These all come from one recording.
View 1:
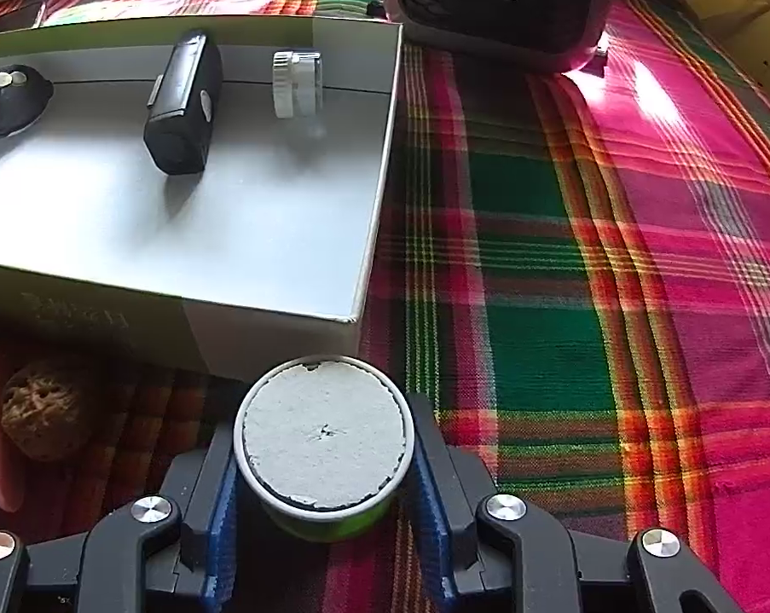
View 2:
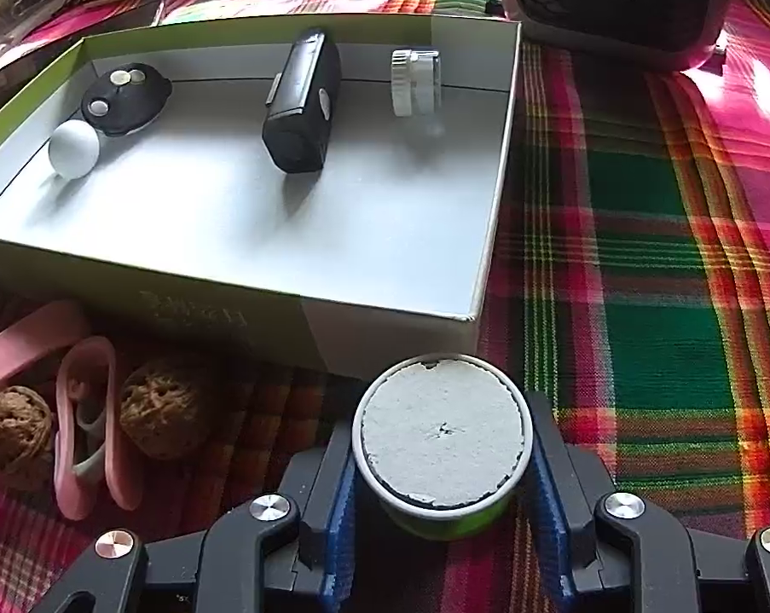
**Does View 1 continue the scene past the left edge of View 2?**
no

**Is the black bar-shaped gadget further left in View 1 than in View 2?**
yes

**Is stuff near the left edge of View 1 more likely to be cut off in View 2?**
no

